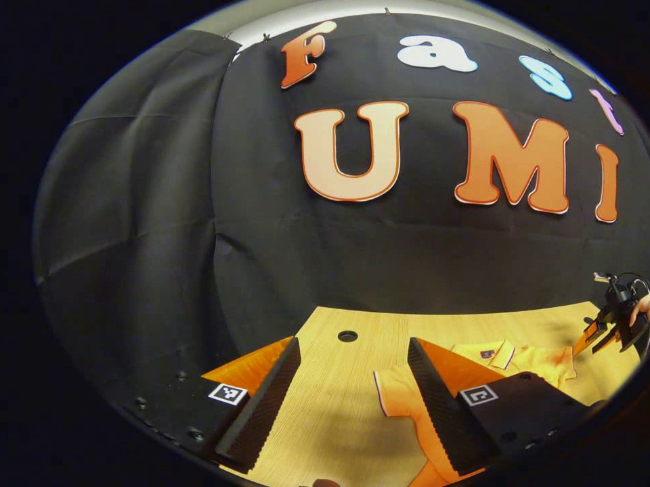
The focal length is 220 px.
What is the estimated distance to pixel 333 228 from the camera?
62.6 centimetres

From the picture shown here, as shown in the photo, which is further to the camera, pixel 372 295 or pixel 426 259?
pixel 372 295

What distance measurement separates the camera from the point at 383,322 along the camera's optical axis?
0.61 metres

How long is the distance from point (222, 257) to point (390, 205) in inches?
21.03

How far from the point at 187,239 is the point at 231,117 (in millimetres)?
455

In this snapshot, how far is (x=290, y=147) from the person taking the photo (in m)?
0.61

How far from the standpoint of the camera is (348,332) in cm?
57.5

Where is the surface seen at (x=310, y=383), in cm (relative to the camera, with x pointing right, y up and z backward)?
(-4.5, -34.5, -38.4)

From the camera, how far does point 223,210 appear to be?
2.026 feet

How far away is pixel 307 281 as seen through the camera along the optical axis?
700 millimetres

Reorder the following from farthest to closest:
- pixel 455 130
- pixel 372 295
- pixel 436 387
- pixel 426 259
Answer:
pixel 372 295 > pixel 426 259 > pixel 455 130 > pixel 436 387

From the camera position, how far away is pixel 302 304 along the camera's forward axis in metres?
0.71

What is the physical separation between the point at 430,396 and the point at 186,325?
0.68 m

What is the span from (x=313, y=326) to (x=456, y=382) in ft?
1.96

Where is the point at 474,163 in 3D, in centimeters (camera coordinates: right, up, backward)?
(34.7, 22.5, -39.5)

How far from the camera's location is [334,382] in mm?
382

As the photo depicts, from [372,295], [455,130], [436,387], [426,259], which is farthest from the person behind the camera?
[372,295]

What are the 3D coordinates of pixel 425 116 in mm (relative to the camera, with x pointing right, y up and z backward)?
(232, 364, -406)

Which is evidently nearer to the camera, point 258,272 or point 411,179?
point 411,179

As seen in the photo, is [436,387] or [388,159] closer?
[436,387]

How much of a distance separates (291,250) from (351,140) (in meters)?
0.41

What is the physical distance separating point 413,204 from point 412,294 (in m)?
0.31

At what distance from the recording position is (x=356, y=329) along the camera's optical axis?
0.59m
